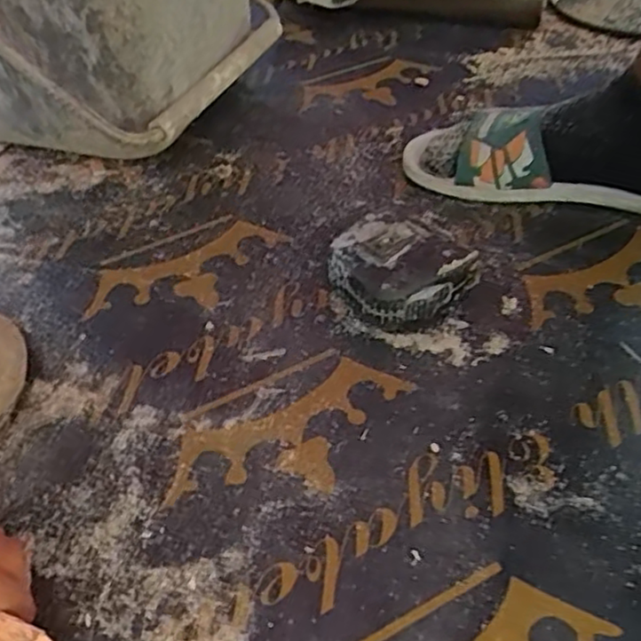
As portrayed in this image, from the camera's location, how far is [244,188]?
0.608m

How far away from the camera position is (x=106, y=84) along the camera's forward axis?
55.7cm

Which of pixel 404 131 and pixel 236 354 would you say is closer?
pixel 236 354

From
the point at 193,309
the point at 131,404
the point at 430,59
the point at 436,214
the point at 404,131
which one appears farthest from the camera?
the point at 430,59

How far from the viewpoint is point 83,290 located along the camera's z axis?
20.81 inches

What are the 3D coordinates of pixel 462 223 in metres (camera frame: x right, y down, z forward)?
(0.118, -0.081, 0.566)

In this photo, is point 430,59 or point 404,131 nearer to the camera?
point 404,131

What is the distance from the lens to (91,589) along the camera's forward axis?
36.6 cm

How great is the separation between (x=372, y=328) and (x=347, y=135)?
251 millimetres

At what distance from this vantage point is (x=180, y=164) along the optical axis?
63.9 centimetres

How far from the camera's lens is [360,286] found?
0.474 metres

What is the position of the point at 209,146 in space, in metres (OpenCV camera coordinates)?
(-0.106, -0.167, 0.655)

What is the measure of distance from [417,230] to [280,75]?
35.8 centimetres

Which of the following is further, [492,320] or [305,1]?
[305,1]

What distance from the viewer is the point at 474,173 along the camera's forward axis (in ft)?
1.872

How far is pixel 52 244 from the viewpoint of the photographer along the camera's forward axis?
56.9cm

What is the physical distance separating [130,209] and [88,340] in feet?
0.495

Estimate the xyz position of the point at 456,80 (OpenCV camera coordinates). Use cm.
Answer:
(14.6, -25.8, 73.5)

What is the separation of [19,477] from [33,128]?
0.340 m

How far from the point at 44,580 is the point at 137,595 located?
0.174 feet

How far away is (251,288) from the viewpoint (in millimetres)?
522

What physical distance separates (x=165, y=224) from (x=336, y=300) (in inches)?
6.90

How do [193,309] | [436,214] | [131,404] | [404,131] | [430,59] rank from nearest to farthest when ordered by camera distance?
1. [131,404]
2. [193,309]
3. [436,214]
4. [404,131]
5. [430,59]
